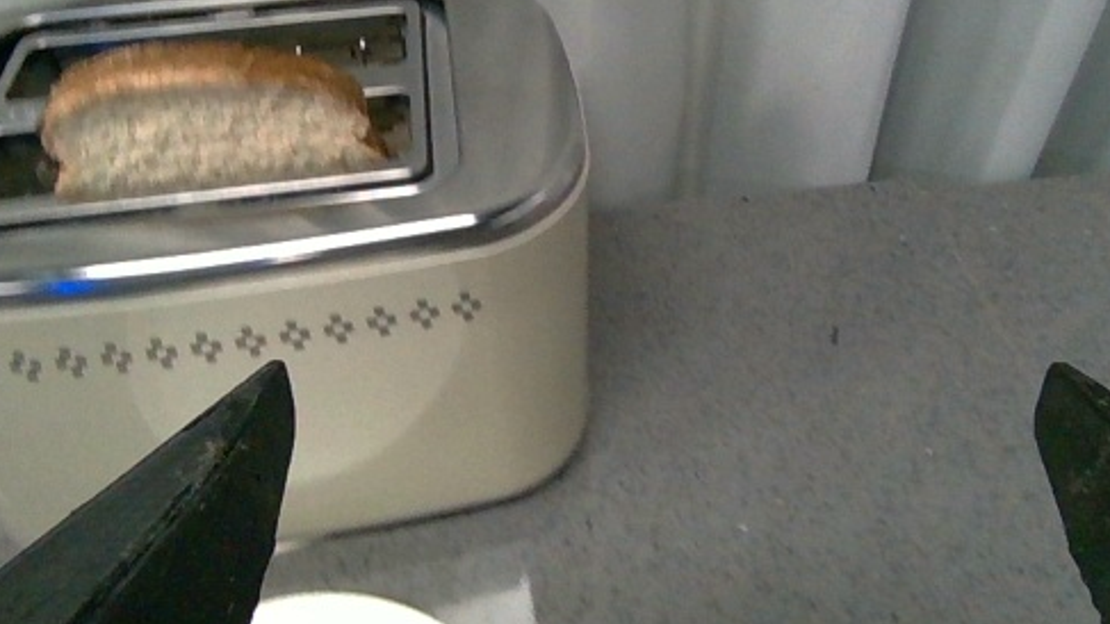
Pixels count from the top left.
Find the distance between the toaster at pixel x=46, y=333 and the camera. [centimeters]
26.5
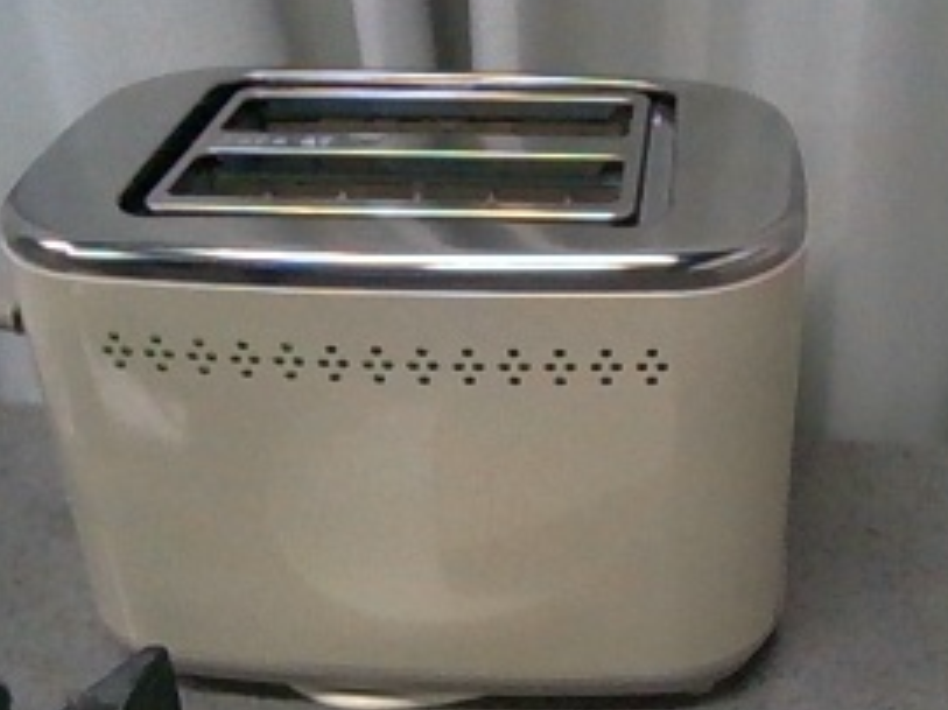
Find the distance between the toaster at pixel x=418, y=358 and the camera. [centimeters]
40.8
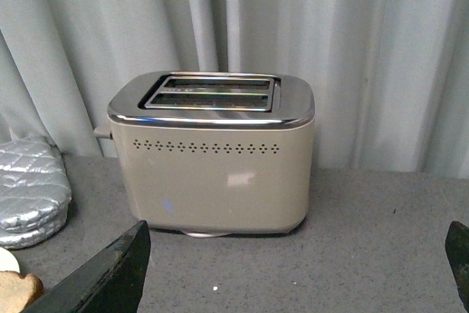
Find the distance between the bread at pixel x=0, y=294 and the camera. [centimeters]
40.2
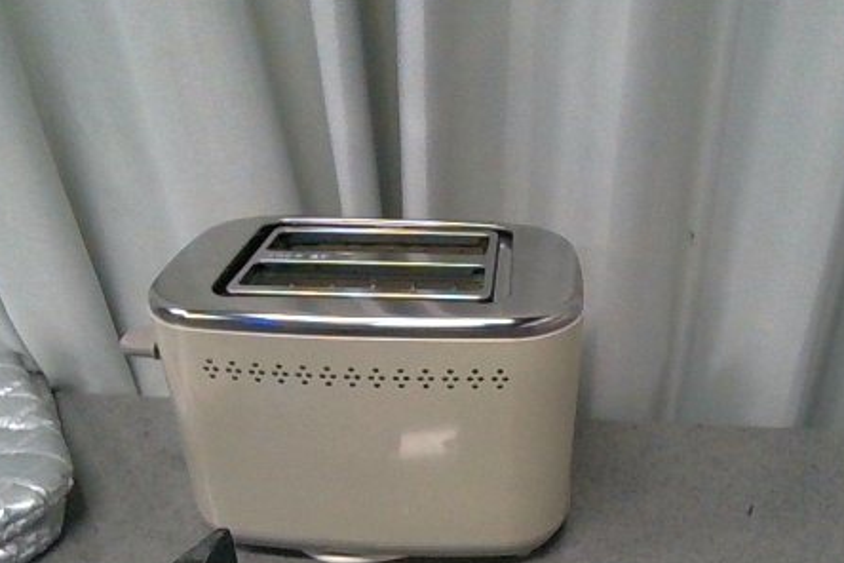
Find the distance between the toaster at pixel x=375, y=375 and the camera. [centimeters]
41.1
